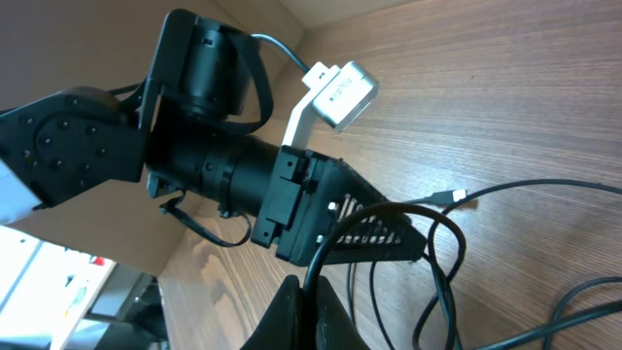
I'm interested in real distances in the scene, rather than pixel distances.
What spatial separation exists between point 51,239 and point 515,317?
0.869m

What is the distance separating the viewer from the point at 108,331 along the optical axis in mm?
1961

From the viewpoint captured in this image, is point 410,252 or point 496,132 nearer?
point 410,252

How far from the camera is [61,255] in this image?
2.022m

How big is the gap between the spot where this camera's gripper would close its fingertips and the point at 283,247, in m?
0.091

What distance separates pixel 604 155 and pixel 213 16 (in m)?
0.774

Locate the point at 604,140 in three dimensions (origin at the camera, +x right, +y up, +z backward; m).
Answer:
(0.242, 0.027, -0.255)

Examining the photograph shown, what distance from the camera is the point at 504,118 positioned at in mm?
326

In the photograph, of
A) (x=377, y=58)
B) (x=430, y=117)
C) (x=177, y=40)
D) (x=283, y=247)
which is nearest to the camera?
(x=283, y=247)

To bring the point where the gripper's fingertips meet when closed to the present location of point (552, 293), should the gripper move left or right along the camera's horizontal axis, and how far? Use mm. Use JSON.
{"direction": "right", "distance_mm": 185}

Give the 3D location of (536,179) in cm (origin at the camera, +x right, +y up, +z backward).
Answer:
(20.4, -0.5, -27.8)

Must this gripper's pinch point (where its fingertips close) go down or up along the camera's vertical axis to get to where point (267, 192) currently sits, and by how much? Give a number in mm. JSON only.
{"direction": "up", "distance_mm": 24}

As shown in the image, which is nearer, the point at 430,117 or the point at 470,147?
the point at 470,147

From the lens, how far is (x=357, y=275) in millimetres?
374

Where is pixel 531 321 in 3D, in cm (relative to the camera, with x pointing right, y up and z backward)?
(17.0, -11.2, -23.8)

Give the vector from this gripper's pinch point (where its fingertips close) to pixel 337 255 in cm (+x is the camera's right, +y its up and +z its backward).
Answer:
(1.8, -1.3, -9.0)

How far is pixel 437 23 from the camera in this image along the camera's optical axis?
47.1 centimetres

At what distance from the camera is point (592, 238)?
0.766 ft

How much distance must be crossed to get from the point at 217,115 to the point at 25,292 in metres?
2.576

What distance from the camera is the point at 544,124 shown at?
294mm

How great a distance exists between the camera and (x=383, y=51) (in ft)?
1.784

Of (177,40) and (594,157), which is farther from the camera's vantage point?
(594,157)

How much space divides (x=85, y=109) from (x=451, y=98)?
1.234 ft

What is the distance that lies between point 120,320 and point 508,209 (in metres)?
2.419

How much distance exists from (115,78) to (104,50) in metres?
0.059

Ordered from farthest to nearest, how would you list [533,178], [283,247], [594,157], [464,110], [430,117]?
[430,117]
[464,110]
[533,178]
[594,157]
[283,247]

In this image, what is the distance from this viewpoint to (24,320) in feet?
6.564
